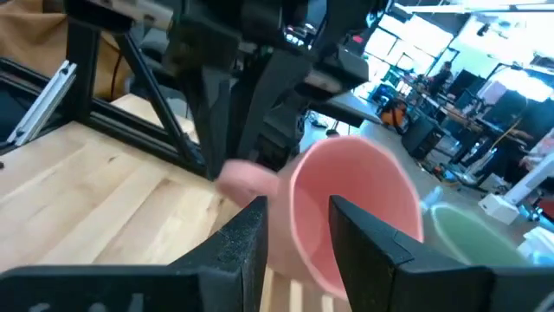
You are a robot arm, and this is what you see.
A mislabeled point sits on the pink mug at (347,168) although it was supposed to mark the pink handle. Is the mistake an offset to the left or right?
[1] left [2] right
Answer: 2
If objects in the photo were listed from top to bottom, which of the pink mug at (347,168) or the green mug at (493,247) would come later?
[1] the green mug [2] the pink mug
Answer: 1
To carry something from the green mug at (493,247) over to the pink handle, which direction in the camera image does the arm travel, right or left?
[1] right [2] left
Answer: 2
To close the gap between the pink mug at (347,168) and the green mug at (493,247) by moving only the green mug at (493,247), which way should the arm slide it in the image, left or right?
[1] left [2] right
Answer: 1
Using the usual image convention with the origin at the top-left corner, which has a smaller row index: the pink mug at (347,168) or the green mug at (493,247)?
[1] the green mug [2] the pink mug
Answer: 2
